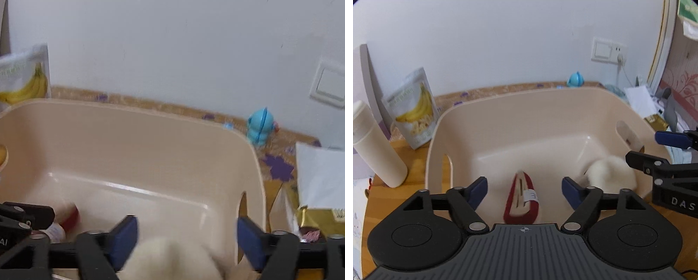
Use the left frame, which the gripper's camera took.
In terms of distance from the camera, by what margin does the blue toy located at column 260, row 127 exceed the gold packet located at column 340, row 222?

218 mm

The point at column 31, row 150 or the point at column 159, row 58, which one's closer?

the point at column 31, row 150

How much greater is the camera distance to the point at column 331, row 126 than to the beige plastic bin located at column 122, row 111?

221 mm

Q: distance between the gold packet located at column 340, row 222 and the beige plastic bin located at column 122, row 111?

282 mm

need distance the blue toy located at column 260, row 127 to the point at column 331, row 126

217 mm

